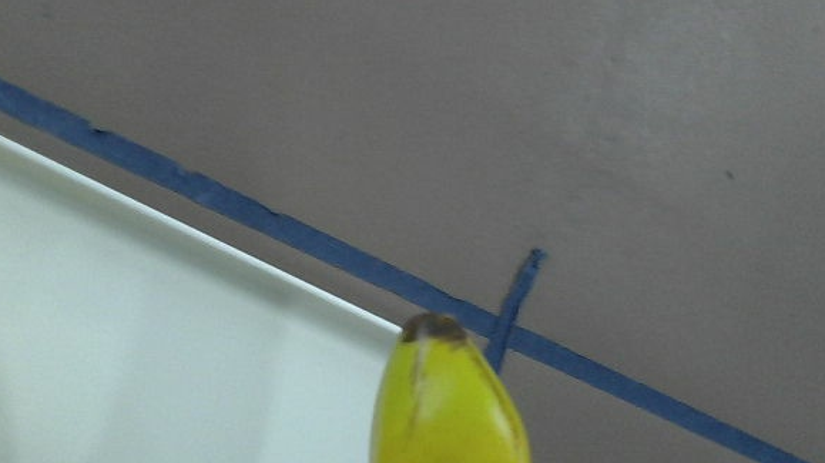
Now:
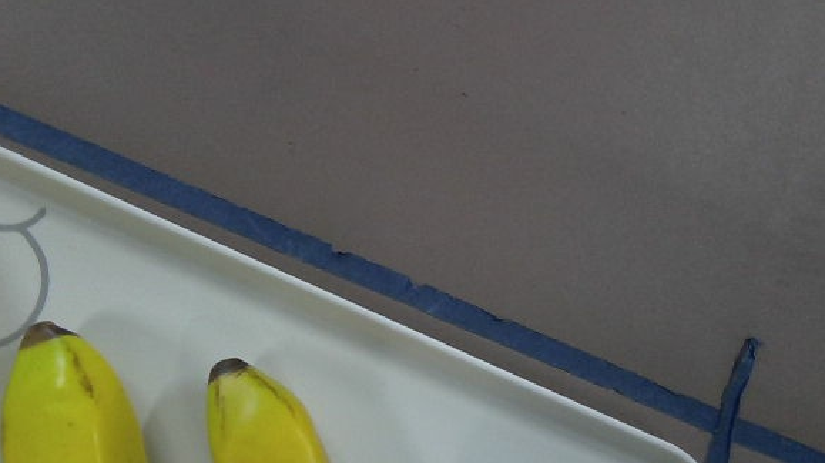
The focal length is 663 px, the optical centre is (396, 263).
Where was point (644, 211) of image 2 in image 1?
[442, 113]
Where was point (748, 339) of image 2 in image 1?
[534, 250]
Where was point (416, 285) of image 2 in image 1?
[185, 172]
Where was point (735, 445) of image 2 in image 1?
[510, 350]
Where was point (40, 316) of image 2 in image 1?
out of view
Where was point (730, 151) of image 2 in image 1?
[539, 59]
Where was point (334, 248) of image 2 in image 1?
[91, 125]
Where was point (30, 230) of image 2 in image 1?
out of view
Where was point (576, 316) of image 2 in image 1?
[358, 216]
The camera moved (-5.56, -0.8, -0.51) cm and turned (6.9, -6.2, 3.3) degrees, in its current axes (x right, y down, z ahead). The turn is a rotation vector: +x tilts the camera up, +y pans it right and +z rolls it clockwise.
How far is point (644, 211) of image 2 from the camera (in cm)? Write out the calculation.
In image 1: (442, 113)
Lens distortion: small
With the camera's turn undone = (442, 113) rotated by (-6.9, 6.2, -3.3) degrees = (507, 189)
Disparity in x = 507 - 644 = -137 px
Pixels from centre = 507 - 396 = 111 px
Depth = (focal length * move right - pixels from centre * move ahead) / disparity = (663 * (-5.56) - 111 * (-0.51)) / (-137) = (-3686.28 - (-56.61)) / (-137) = -3629.67 / (-137) = 26.5 cm
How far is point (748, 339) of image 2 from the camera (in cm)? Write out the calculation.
In image 1: (534, 250)
Lens distortion: small
With the camera's turn undone = (534, 250) rotated by (-6.9, 6.2, -3.3) degrees = (613, 321)
Disparity in x = 613 - 748 = -135 px
Pixels from centre = 613 - 396 = 217 px
Depth = (focal length * move right - pixels from centre * move ahead) / disparity = (663 * (-5.56) - 217 * (-0.51)) / (-135) = (-3686.28 - (-110.67)) / (-135) = -3575.61 / (-135) = 26.5 cm
